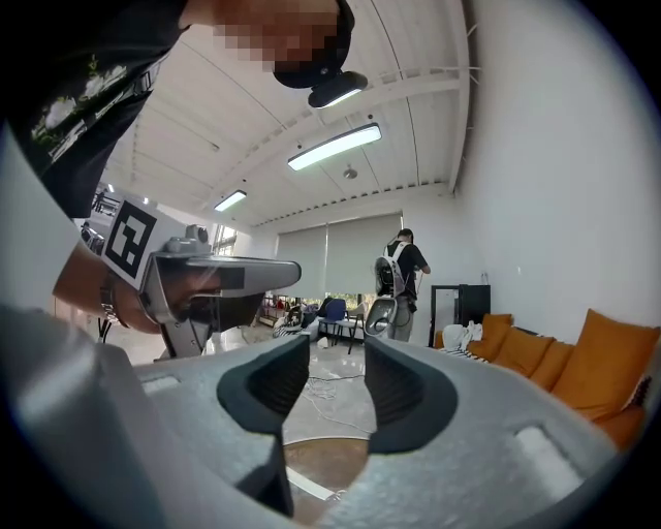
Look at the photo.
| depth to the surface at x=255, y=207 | 390.2 cm |
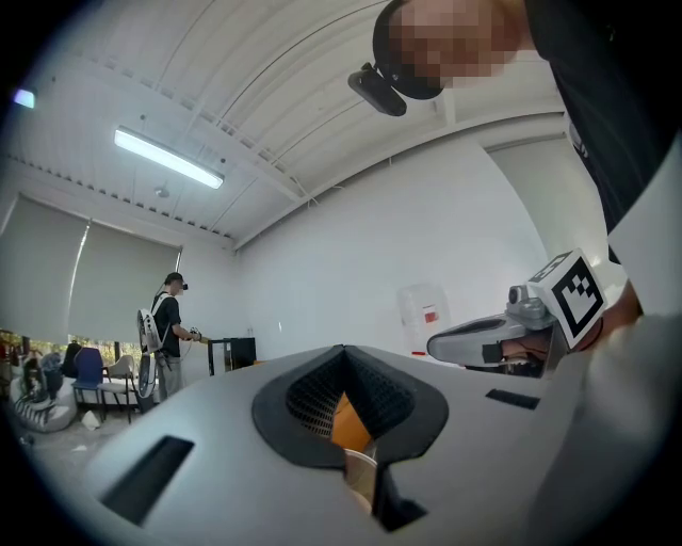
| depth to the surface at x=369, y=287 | 155.8 cm |
